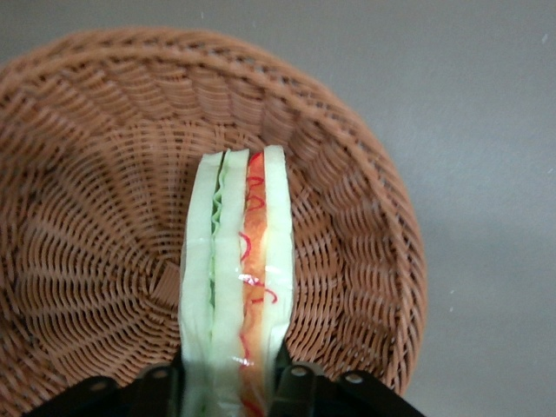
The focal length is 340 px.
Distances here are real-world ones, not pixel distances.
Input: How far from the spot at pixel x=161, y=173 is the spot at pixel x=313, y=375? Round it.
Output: Approximately 15 centimetres.
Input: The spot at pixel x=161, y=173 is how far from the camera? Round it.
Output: Approximately 21 centimetres.
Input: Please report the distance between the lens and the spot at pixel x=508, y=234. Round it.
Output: Approximately 24 centimetres.
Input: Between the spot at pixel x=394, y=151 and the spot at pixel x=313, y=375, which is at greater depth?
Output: The spot at pixel x=394, y=151.
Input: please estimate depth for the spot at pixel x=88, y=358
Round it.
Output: Approximately 23 centimetres.
